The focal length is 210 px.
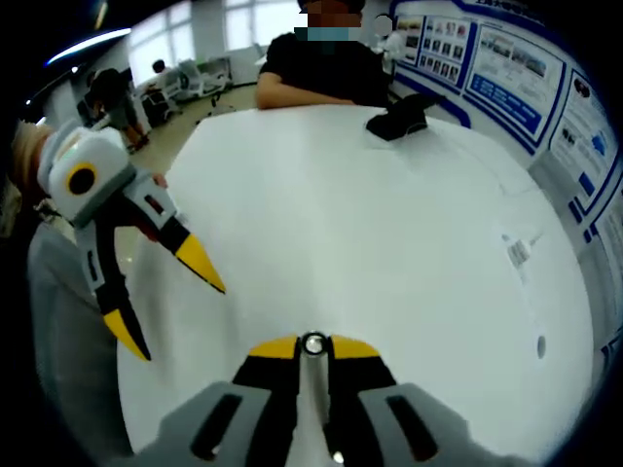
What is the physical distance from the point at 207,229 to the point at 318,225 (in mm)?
140

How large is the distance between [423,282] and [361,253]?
0.080m

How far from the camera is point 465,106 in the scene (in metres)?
1.556

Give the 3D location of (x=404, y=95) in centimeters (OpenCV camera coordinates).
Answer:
(158.2, -256.4, 270.1)

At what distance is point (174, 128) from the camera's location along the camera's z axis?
2.161 meters

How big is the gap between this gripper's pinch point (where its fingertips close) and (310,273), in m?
0.087

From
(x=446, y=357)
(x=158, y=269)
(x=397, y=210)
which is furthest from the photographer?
(x=397, y=210)

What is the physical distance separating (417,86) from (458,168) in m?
3.330

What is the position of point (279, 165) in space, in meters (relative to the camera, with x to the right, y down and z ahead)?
(-0.055, -0.119, 0.306)

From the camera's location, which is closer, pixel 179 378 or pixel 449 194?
pixel 179 378

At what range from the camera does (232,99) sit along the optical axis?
268.5 centimetres

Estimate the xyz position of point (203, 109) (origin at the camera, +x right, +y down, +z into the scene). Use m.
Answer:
(-1.834, -2.173, 2.509)

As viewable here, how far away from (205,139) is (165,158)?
208.1 cm

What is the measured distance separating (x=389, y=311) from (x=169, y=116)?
168.01 inches

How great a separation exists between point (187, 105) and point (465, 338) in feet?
15.443

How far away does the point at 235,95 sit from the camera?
9.304 ft

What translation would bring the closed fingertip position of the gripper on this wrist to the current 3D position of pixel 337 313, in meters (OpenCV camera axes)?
(0.017, 0.007, 0.059)

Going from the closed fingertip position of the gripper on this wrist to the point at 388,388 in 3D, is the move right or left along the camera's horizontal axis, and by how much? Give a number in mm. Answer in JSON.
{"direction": "right", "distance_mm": 21}

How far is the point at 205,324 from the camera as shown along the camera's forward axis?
170 millimetres

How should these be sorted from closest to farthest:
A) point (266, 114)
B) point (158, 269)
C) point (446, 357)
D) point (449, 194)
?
1. point (446, 357)
2. point (158, 269)
3. point (449, 194)
4. point (266, 114)

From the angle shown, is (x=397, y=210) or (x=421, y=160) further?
(x=421, y=160)

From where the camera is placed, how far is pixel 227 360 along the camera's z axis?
6.02 inches

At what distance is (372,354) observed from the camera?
0.078m

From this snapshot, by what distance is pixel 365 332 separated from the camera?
17.5 cm

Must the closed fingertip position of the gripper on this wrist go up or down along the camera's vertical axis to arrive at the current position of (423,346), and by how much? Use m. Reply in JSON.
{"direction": "down", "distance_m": 0.044}

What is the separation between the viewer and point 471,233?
0.248m

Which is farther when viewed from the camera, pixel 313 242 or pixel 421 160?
pixel 421 160
